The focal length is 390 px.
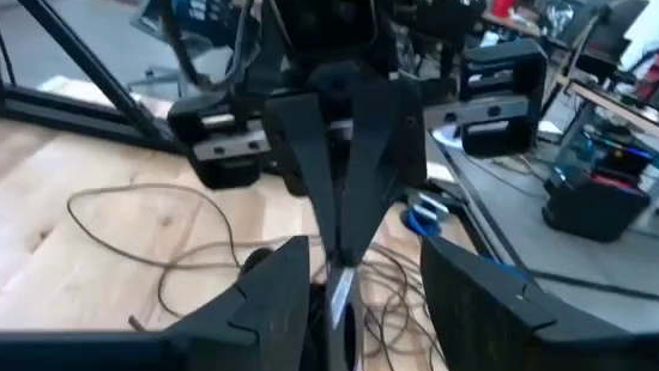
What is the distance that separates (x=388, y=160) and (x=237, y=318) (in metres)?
0.135

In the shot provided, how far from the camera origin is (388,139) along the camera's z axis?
16.6 centimetres

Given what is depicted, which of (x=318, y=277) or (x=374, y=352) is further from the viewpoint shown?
(x=318, y=277)

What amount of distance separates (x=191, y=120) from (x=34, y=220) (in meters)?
0.311

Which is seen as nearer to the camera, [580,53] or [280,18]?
[280,18]

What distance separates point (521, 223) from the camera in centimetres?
246.6

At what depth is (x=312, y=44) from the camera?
0.190 metres

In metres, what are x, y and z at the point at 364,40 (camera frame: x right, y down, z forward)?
(0.017, -0.070, 0.188)

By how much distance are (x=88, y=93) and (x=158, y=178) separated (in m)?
0.253

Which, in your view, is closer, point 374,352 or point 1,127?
point 374,352

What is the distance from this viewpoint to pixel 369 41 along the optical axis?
0.618ft

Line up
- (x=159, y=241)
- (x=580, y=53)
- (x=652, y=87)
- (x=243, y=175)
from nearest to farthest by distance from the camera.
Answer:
(x=243, y=175) → (x=159, y=241) → (x=652, y=87) → (x=580, y=53)

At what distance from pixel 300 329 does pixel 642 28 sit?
423.1 cm

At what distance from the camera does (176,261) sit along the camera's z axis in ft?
1.335

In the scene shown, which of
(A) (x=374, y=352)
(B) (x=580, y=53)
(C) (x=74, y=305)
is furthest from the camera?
(B) (x=580, y=53)

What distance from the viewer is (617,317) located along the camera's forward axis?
188.7 cm

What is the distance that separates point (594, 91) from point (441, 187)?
9.855 ft

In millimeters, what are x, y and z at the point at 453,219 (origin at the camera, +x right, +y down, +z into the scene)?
(207, 57, 644)

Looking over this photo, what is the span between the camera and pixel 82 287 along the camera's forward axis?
1.149ft

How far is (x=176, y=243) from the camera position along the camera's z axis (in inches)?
16.86

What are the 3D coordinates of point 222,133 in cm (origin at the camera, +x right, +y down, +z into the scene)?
(-5.9, -2.9, 21.4)

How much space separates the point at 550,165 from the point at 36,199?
3.807 metres

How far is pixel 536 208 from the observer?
106.80 inches
